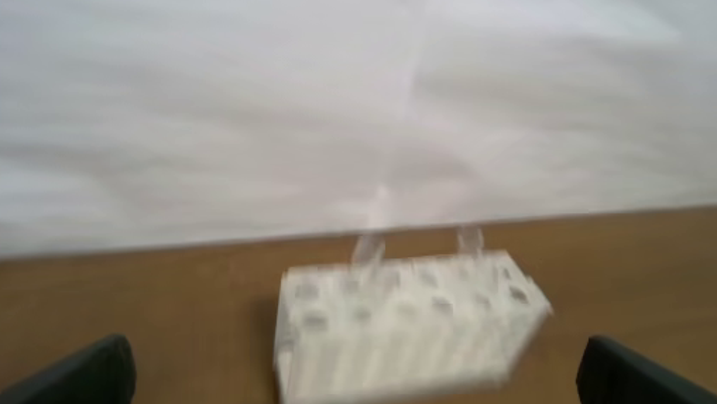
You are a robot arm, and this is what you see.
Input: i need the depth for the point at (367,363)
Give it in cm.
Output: It's roughly 31.8 cm from the lens.
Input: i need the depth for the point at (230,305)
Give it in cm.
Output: It's roughly 39.1 cm from the lens.
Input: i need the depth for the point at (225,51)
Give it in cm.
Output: It's roughly 34.5 cm from the lens.
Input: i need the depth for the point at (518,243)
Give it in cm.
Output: It's roughly 52.9 cm from the lens.
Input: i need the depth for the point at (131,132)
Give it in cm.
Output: It's roughly 36.1 cm from the lens.
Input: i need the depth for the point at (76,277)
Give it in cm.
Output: It's roughly 38.8 cm from the lens.
